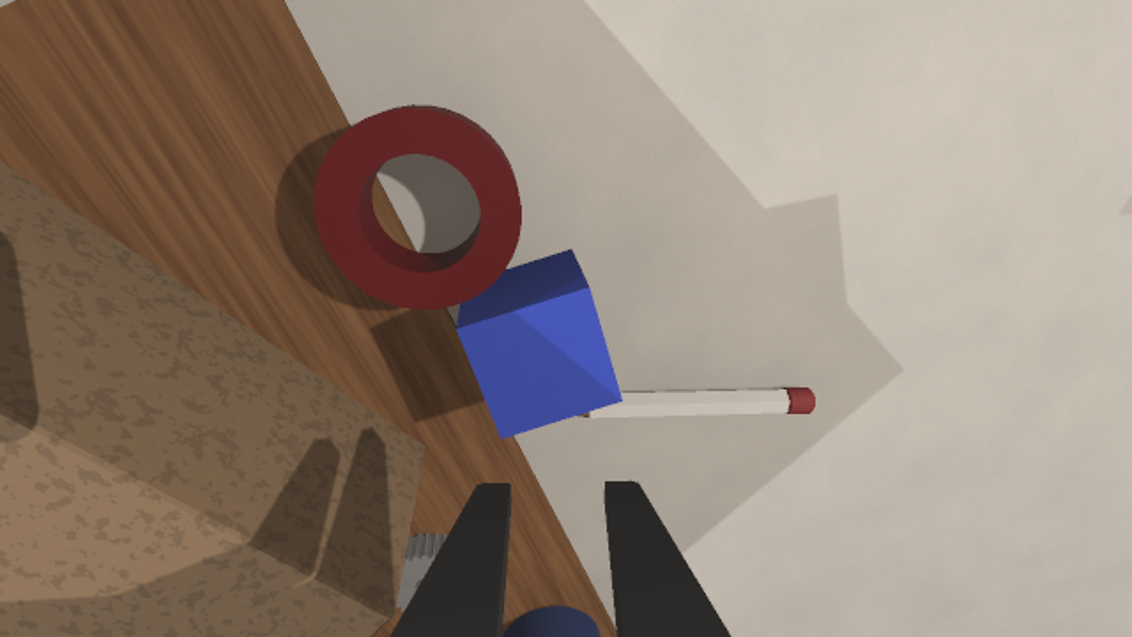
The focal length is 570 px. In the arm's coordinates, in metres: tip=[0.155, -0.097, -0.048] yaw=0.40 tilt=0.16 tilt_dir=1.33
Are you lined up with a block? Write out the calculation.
Block: at (538, 345)
Spot straight below the gripper: (539, 374)
Offset right in the picture ≈ 0.000 m
Offset up in the picture ≈ 0.009 m
Picture right, in the arm's axes = (cos(yaw), sin(yaw)) = (cos(0.40), sin(0.40)) = (0.921, 0.389)
Picture up, in the arm's axes = (-sin(yaw), cos(yaw)) = (-0.389, 0.921)
Move = offset right * picture right + offset up * picture up = 0.000 * (0.921, 0.389) + 0.009 * (-0.389, 0.921) = (-0.004, 0.008) m
Target = tip + move = (0.155, -0.097) + (-0.004, 0.008) = (0.151, -0.089) m
Distance to move = sqrt((-0.004)^2 + 0.008^2) = 0.009 m
Lined up (within 0.02 m)? 0.009 < 0.02, so yes
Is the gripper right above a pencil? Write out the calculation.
Pencil: at (710, 404)
Spot straight below the gripper: (539, 374)
Offset right in the picture ≈ 0.062 m
Offset up in the picture ≈ -0.031 m
Picture right, in the arm's axes = (cos(yaw), sin(yaw)) = (cos(0.40), sin(0.40)) = (0.921, 0.389)
Picture up, in the arm's axes = (-sin(yaw), cos(yaw)) = (-0.389, 0.921)
Move = offset right * picture right + offset up * picture up = 0.062 * (0.921, 0.389) + (-0.031) * (-0.389, 0.921) = (0.069, -0.004) m
Target = tip + move = (0.155, -0.097) + (0.069, -0.004) = (0.224, -0.101) m
Distance to move = sqrt(0.069^2 + (-0.004)^2) = 0.069 m
Lined up (within 0.02 m)? 0.069 >= 0.02, so no
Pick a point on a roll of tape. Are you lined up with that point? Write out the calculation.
Roll of tape: at (382, 253)
Spot straight below the gripper: (539, 374)
Offset right in the picture ≈ -0.041 m
Offset up in the picture ≈ 0.031 m
Picture right, in the arm's axes = (cos(yaw), sin(yaw)) = (cos(0.40), sin(0.40)) = (0.921, 0.389)
Picture up, in the arm's axes = (-sin(yaw), cos(yaw)) = (-0.389, 0.921)
Move = offset right * picture right + offset up * picture up = -0.041 * (0.921, 0.389) + 0.031 * (-0.389, 0.921) = (-0.050, 0.013) m
Target = tip + move = (0.155, -0.097) + (-0.050, 0.013) = (0.105, -0.084) m
Distance to move = sqrt((-0.050)^2 + 0.013^2) = 0.052 m
Lined up (within 0.02 m)? 0.052 >= 0.02, so no
